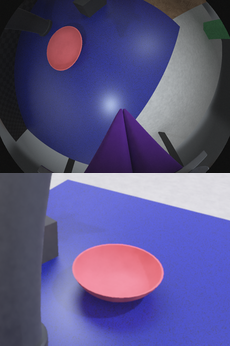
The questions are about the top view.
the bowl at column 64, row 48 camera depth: 23.2 centimetres.
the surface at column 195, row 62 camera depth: 101.8 centimetres.
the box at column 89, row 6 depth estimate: 14.6 centimetres.
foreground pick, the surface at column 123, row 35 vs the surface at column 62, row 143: The surface at column 123, row 35.
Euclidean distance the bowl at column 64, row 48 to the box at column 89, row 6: 17.9 centimetres.
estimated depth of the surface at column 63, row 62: 24.2 centimetres.
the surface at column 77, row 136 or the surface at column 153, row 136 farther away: The surface at column 153, row 136.
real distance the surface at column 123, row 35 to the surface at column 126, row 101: 25.1 centimetres.
